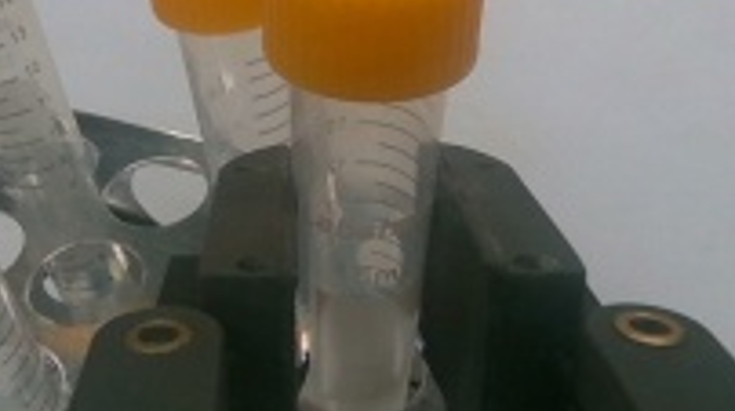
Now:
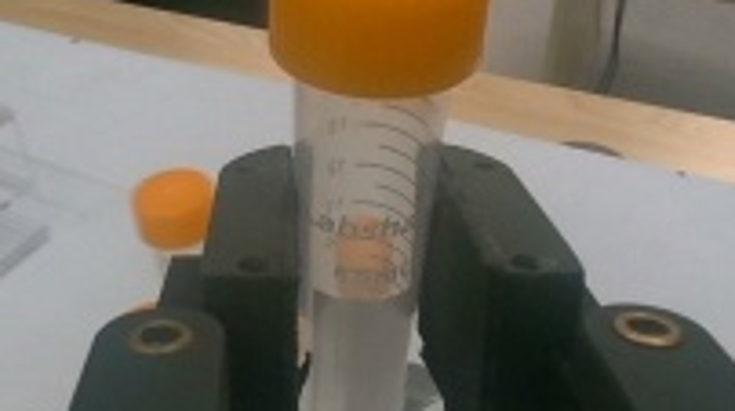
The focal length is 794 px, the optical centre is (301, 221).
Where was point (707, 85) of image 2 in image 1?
out of view
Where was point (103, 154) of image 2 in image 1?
out of view
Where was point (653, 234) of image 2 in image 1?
[666, 51]
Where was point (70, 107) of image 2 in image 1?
out of view
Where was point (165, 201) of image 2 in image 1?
out of view
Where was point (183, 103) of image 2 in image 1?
out of view
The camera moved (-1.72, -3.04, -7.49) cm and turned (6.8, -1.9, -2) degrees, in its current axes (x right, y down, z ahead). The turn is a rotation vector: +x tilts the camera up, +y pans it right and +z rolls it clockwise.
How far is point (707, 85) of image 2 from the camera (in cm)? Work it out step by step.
In image 1: out of view, so can't triangulate
Depth by eye ≈ 187.1 cm
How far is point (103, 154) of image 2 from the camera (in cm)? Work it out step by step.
In image 1: out of view, so can't triangulate
Depth by eye ≈ 44.5 cm
